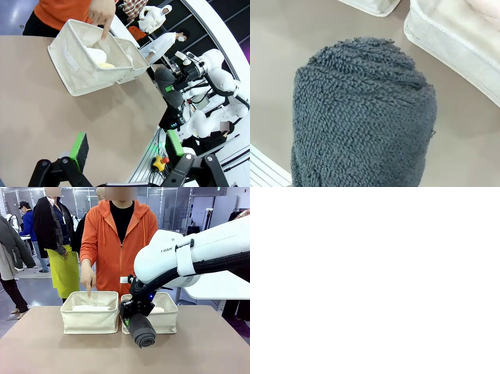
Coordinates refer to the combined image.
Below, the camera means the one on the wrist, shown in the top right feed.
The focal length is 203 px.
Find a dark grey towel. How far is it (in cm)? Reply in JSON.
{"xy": [362, 141], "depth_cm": 7.5}
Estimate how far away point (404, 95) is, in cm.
7.6
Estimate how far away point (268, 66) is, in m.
0.345
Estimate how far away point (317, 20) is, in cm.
30.8
